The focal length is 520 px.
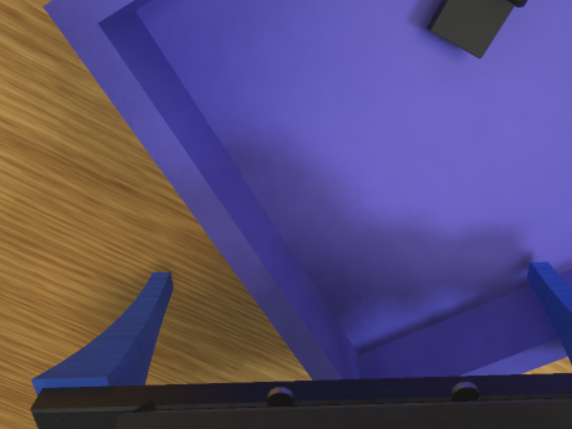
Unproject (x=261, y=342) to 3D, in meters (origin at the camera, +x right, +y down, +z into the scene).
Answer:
(-0.008, 0.042, 0.171)

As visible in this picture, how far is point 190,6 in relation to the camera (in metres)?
0.123

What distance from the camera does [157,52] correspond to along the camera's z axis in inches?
4.92

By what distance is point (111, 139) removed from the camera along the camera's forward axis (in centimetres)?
14.2

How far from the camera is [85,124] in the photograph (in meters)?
0.141

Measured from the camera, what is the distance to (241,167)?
14.0 cm

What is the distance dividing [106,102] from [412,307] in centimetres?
10.5

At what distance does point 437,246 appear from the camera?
0.486ft

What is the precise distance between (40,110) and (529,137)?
12.7 cm

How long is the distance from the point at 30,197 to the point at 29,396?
7.8 centimetres

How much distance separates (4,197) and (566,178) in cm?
15.5

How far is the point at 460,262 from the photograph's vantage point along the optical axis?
0.492ft

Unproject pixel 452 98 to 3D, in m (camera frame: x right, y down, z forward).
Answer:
(0.042, -0.029, 0.129)

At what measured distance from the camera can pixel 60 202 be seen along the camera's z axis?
0.152 meters

